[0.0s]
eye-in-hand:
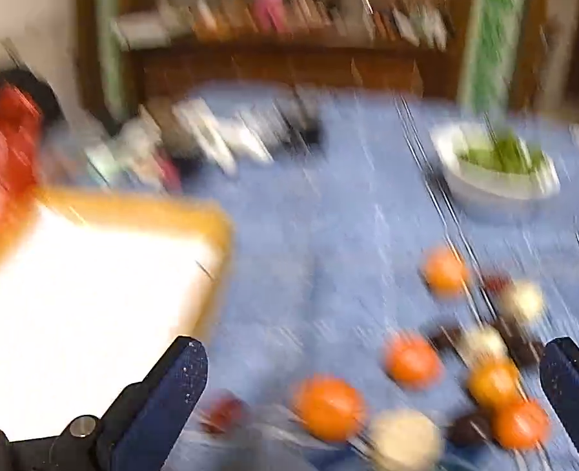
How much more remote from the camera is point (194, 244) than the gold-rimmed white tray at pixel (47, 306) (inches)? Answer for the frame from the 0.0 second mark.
around 2.6 inches
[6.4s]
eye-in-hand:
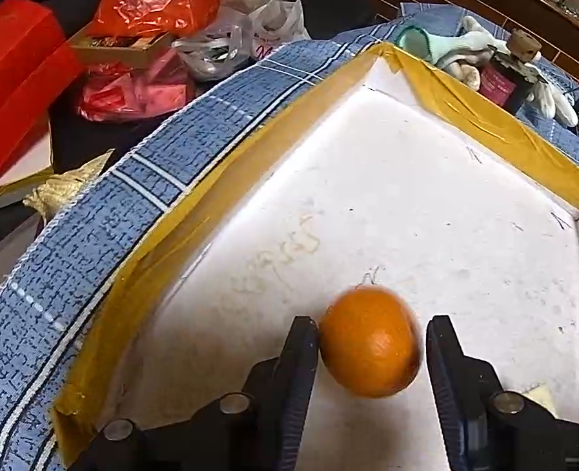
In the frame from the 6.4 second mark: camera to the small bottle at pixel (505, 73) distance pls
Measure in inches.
around 12.9 inches
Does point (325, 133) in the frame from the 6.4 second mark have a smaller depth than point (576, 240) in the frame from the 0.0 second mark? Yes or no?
yes
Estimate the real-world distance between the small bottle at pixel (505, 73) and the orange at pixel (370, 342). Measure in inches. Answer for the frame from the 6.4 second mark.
around 13.7 inches
